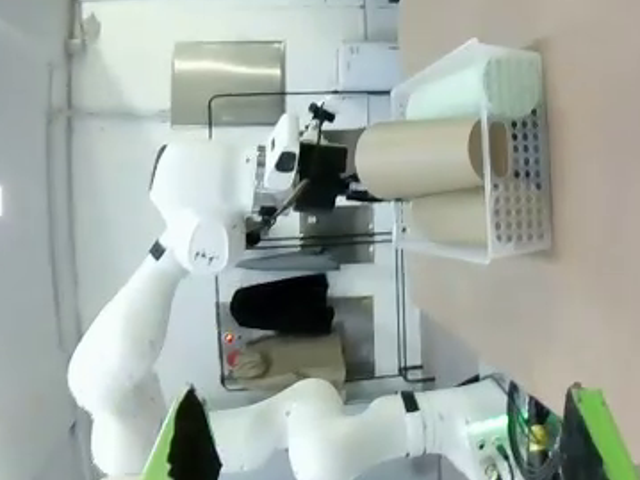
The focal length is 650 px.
**What's the z-distance of the spot at column 31, row 213 from the camera? Use m.**
It's roughly 3.59m from the lens.

**What distance is the spot at column 525, row 402 from the camera at? Use m.**
It's about 0.99m away.

**Depth reading at the spot at column 596, row 8? Use m.**
The depth is 0.47m.

**dist the spot at column 104, row 61 to the spot at column 525, row 402? Use m.**
Roughly 3.97m.

**what is distance of the spot at column 111, row 13 to the camera
Use m.**
About 4.16m.

